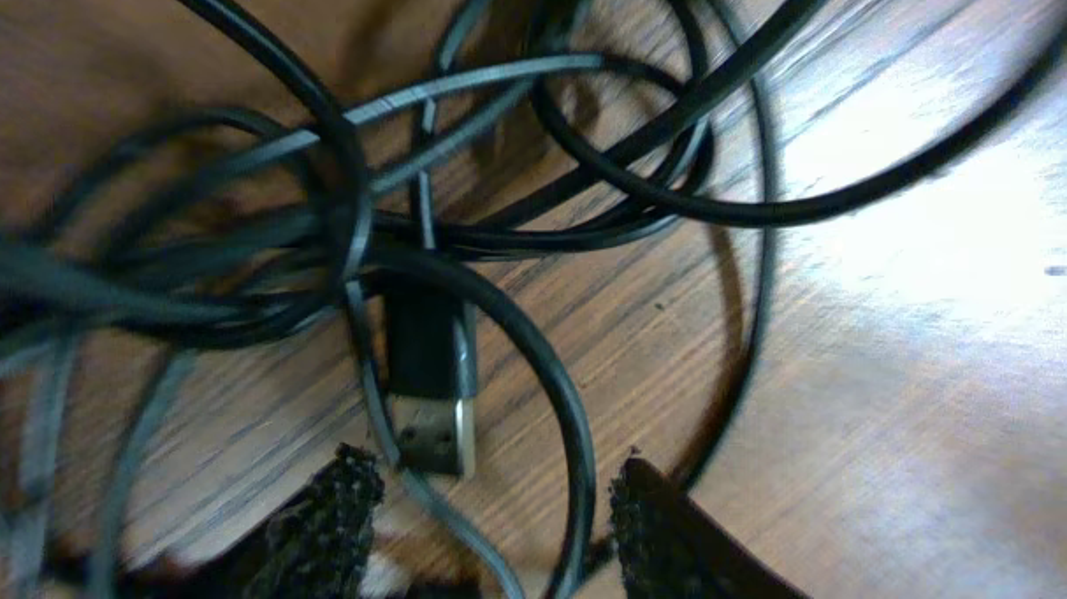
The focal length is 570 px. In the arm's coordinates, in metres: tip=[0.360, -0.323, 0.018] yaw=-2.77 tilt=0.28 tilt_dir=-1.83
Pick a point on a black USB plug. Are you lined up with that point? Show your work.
Black USB plug: pixel (431, 329)
Spot straight below the gripper: (481, 420)
Error right in the image ~ -0.009 m
Error up in the image ~ 0.023 m
Image right, in the arm's axes = (cos(yaw), sin(yaw)) = (cos(-2.77), sin(-2.77)) = (-0.932, -0.363)
Image up, in the arm's axes = (-sin(yaw), cos(yaw)) = (0.363, -0.932)
Move = error right * image right + error up * image up = -0.009 * (-0.932, -0.363) + 0.023 * (0.363, -0.932) = (0.017, -0.018) m
New position = tip + move = (0.360, -0.323) + (0.017, -0.018) = (0.377, -0.341) m
Distance to move = sqrt(0.017**2 + (-0.018)**2) = 0.025 m
Lined up (within 0.02 m)? 0.025 >= 0.02, so no
